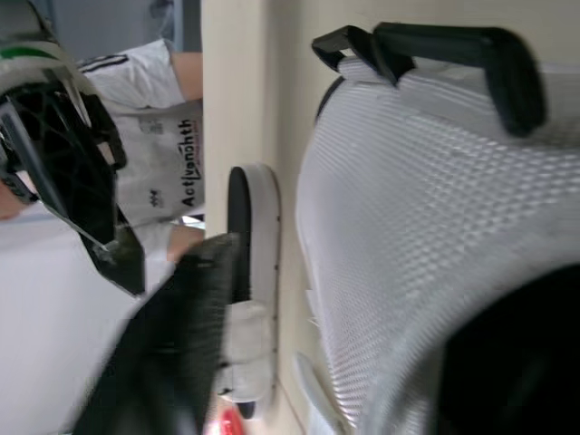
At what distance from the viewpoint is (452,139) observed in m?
0.074

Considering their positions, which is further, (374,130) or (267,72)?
(267,72)

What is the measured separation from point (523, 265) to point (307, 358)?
0.792ft

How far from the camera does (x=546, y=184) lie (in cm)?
6.4

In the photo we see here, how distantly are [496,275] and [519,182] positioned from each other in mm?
18

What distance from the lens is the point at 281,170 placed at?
0.304 m

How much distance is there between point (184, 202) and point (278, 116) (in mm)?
624

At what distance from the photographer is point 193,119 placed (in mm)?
837

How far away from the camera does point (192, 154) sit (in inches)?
33.61

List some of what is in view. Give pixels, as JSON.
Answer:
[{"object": "white mesh", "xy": [436, 227]}]

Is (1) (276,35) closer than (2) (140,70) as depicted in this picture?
Yes

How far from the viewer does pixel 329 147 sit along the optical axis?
0.402 ft

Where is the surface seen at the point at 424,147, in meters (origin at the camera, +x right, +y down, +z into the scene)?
(0.030, -0.016, 0.080)

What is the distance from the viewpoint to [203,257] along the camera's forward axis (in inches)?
3.07

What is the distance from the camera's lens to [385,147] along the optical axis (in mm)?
92

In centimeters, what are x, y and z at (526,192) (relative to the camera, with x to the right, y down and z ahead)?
(4.4, -0.5, 6.6)

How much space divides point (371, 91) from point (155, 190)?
0.815 m

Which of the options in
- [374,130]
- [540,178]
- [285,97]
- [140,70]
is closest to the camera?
[540,178]
